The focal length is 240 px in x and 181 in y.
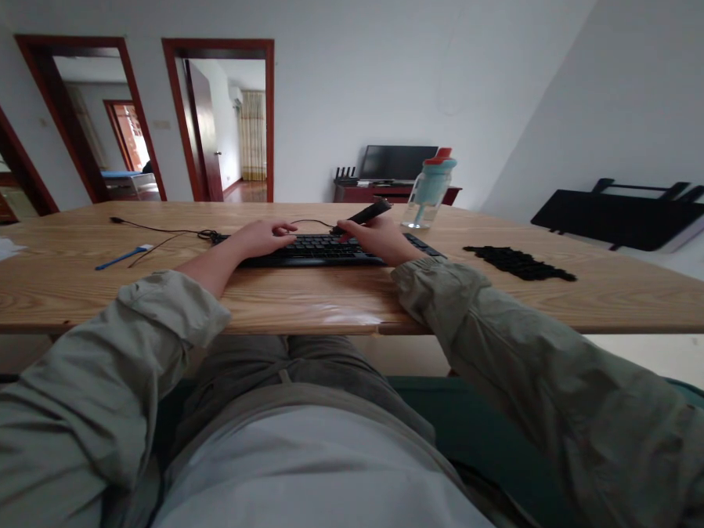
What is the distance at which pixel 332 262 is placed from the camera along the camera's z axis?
0.434 meters

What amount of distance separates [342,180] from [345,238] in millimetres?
2405

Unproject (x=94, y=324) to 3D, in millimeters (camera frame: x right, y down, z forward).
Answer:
(-217, 71, 157)

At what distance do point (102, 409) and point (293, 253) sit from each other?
341mm

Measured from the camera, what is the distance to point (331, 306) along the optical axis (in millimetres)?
321

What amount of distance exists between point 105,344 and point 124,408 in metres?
0.064

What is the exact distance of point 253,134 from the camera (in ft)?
15.516

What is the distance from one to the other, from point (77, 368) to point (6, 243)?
54.2cm

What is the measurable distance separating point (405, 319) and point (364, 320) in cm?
5.4

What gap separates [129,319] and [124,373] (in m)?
0.054

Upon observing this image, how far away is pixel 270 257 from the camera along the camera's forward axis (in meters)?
0.401

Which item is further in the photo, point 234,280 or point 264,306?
point 234,280

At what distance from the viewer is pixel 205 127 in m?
2.118

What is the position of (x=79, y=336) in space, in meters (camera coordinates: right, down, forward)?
(-0.218, 0.080, 0.146)

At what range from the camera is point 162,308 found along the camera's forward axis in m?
0.183

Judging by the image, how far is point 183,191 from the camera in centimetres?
223.8

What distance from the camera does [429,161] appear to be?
62.2cm

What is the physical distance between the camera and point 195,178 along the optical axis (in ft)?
7.345

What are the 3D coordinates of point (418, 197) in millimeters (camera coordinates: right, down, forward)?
(155, -221, 669)
